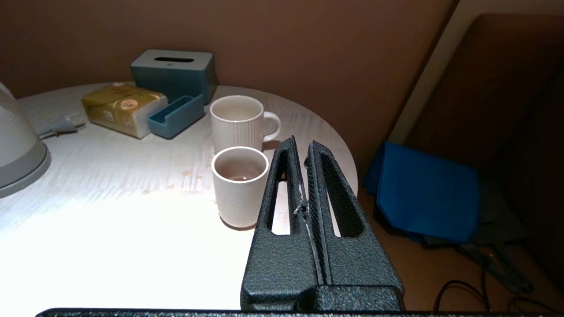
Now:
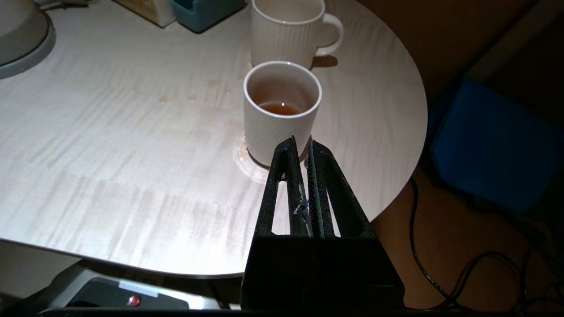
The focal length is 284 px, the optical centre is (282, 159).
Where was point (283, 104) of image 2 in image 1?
[243, 178]
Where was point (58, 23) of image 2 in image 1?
[53, 147]
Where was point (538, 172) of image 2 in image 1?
[466, 204]
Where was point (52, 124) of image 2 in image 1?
[51, 225]
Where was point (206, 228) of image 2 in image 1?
[194, 284]
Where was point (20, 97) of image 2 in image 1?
[21, 209]
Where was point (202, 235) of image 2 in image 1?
[191, 291]
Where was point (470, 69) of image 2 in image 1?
[390, 135]
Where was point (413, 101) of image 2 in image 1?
[343, 162]
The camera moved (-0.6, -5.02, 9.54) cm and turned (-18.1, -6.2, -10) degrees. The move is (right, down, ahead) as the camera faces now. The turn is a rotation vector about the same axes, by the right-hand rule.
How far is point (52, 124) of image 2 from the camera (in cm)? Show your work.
Match in image 1: (51, 225)
Lens distortion: small
With the camera's turn undone = (51, 225) rotated by (18.1, 6.2, 10) degrees = (99, 98)
Parallax in x = 99 - 52 = 47 px
Pixels from centre = 99 - 282 = -183 px
Depth = (focal length * move right - pixels from centre * move ahead) / parallax = (284 * (-0.6) - (-183) * 9.54) / 47 = (-170.4 - (-1745.82)) / 47 = 1575.42 / 47 = 33.5 cm
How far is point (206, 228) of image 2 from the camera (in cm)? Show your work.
Match in image 1: (194, 284)
Lens distortion: small
With the camera's turn undone = (194, 284) rotated by (18.1, 6.2, 10) degrees = (221, 173)
Parallax in y = 173 - 228 = -55 px
Pixels from centre = 173 - 159 = 14 px
Depth = (focal length * move down - pixels from centre * move ahead) / parallax = (284 * (-5.02) - 14 * 9.54) / (-55) = (-1425.68 - 133.56) / (-55) = -1559.24 / (-55) = 28.3 cm
